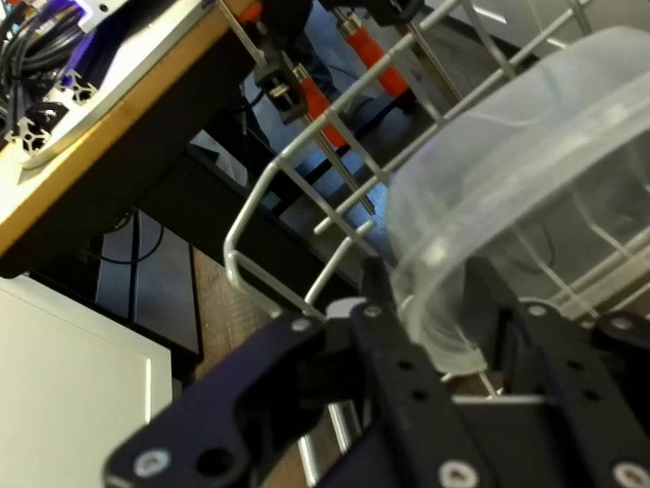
### Give the depth of the spot at pixel (155, 171) relative to the camera. Answer in mm. Roughly is fine. Say it as you would aloud.
four hundred eighty millimetres

### How much distance lies between the spot at pixel (210, 277) and the spot at pixel (123, 435), point to point in mm? Roughly is fine. Say it as you would aloud.
seven hundred thirty-three millimetres

### How far into the scene is the spot at pixel (210, 277), counting from the camera in mm? Roughly is fine. Say it as you would aloud.
one thousand seven hundred seventy-two millimetres

### Can you see whether the spot at pixel (296, 219) or the spot at pixel (123, 435) is farther from the camera?
the spot at pixel (296, 219)

### depth of the spot at pixel (263, 55)
Answer in mm. Roughly is fine. Say it as you would aloud.
three hundred ninety-six millimetres

### Please identify which of the spot at pixel (290, 332) and the spot at pixel (70, 468) is nearest the camera.
the spot at pixel (290, 332)

